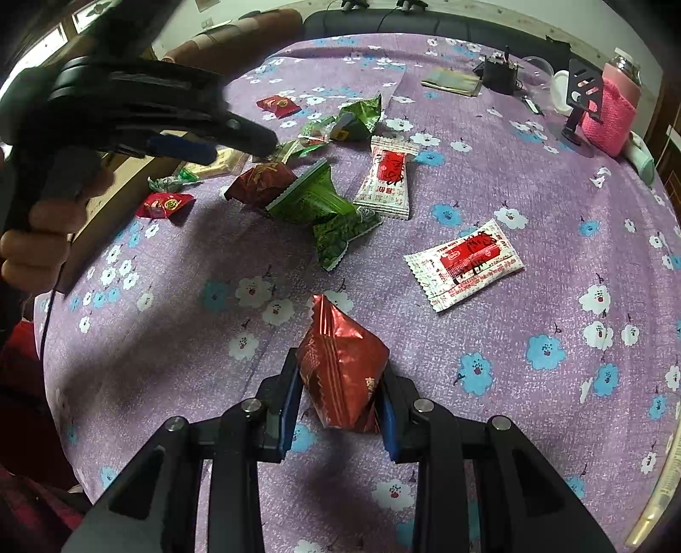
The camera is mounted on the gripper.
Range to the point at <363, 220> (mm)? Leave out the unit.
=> 160
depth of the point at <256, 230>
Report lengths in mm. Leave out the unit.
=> 183
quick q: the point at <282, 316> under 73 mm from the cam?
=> no
